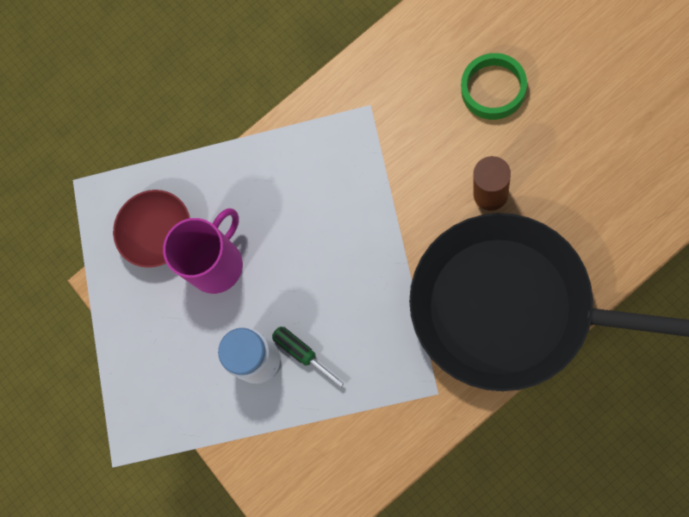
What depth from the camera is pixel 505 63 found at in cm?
131.7

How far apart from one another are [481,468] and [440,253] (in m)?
0.80

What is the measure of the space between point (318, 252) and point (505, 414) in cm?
79.7

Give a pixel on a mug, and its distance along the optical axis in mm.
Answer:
(202,250), 1324 mm

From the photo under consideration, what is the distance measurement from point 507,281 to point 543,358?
11.5cm

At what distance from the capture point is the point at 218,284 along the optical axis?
49.95 inches

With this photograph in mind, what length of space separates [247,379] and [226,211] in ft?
0.75

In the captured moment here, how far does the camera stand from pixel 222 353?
118.5 centimetres

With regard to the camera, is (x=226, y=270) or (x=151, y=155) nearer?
(x=226, y=270)

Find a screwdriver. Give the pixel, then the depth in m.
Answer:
(301, 351), 1.249 m

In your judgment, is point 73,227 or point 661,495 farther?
point 73,227

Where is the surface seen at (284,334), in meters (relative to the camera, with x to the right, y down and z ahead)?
(-0.083, 0.105, 1.259)

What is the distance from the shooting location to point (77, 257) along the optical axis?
7.016 ft

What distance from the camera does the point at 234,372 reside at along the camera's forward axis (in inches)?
46.35

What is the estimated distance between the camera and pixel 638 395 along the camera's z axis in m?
1.89

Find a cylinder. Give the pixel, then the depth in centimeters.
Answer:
(491,183), 120.1 centimeters

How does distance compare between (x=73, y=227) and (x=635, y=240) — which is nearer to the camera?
(x=635, y=240)

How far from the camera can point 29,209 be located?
7.167ft

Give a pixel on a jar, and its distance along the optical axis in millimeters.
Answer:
[249, 355], 1179 millimeters

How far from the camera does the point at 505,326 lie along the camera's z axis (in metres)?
1.24

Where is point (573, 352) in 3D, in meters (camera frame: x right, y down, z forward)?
(0.296, 0.122, 1.180)
